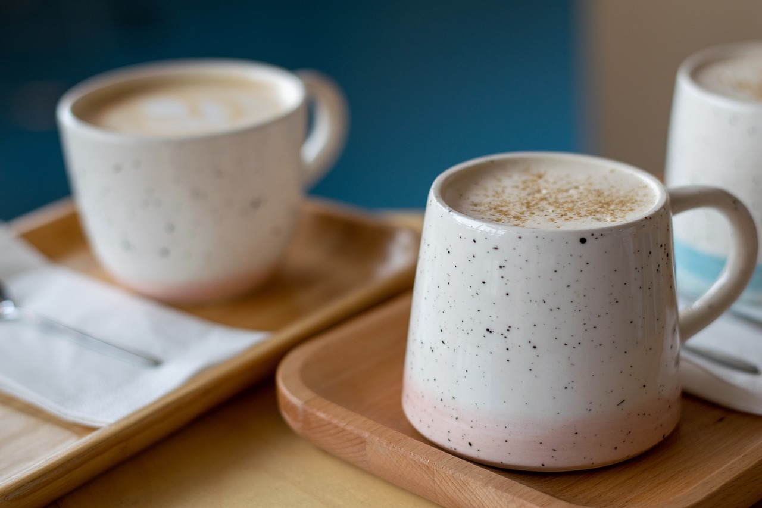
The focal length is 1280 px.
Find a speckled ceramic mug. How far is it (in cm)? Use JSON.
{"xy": [555, 314], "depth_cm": 40.9}
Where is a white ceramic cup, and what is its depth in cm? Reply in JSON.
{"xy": [199, 180], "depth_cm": 53.0}
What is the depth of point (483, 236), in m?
0.41
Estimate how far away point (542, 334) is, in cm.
41.1
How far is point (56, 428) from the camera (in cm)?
47.4
